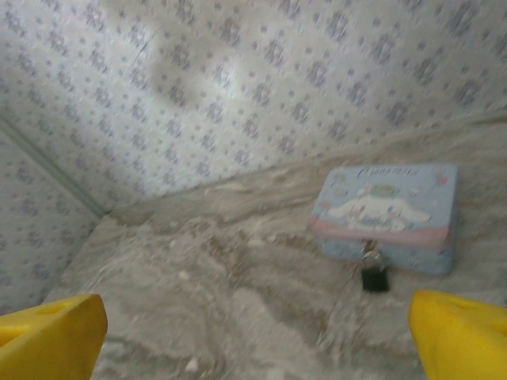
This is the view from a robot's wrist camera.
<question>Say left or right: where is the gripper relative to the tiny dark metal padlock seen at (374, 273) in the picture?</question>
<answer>left</answer>
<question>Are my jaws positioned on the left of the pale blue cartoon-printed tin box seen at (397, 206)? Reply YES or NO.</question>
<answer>YES</answer>
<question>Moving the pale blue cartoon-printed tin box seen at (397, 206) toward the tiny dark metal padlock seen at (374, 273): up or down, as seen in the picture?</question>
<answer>down</answer>
